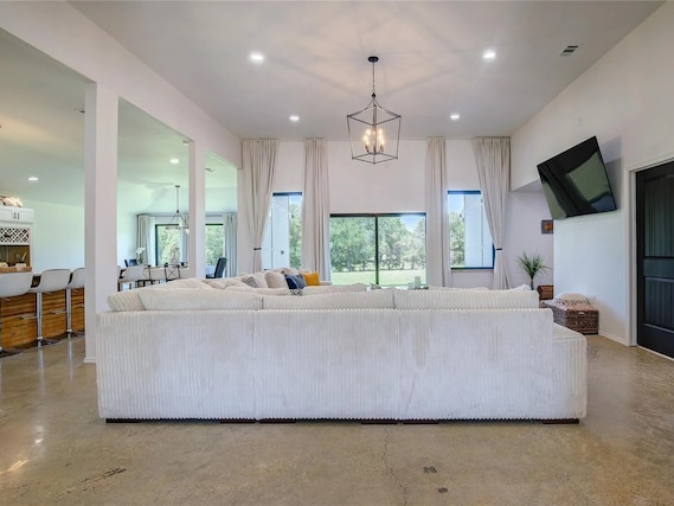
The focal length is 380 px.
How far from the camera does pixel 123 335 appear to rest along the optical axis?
2421 mm

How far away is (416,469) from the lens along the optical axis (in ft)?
6.11

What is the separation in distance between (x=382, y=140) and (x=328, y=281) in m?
3.04

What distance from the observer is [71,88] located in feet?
14.9

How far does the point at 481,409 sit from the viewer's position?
2.33 metres

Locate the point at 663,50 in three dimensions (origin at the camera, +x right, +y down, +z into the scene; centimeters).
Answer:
(312, -193, 357)

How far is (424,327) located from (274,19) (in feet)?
10.7

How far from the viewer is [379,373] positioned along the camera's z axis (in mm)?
2356

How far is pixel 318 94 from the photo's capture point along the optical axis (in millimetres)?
5445

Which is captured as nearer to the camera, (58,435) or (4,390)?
(58,435)

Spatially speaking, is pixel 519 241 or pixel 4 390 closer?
pixel 4 390

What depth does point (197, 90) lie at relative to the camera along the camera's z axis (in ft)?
17.6

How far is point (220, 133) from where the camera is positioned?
6.81 meters

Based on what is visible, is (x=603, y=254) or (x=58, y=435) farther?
(x=603, y=254)

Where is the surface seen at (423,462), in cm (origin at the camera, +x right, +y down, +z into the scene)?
(44, 107, 192)

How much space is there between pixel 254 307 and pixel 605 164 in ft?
14.9

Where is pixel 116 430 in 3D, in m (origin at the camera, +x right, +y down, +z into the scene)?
(-1.35, 1.09, 2.34)

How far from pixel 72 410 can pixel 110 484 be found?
116 cm

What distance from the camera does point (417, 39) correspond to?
13.2ft

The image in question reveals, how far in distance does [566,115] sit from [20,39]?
626 centimetres

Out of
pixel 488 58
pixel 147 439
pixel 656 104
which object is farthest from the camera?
pixel 488 58

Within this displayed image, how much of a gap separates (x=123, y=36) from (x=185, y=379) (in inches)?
145

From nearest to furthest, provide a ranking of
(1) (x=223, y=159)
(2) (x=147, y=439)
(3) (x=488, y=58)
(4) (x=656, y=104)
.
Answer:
(2) (x=147, y=439), (4) (x=656, y=104), (3) (x=488, y=58), (1) (x=223, y=159)
